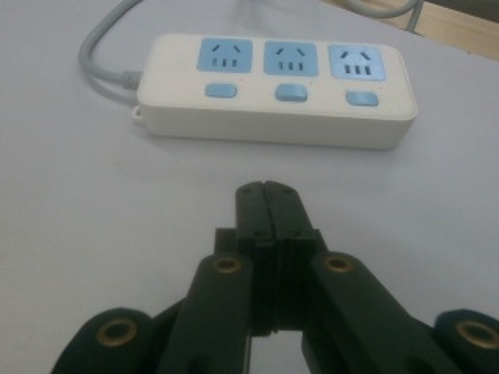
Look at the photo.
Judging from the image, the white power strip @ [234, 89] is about 16.3 cm long.
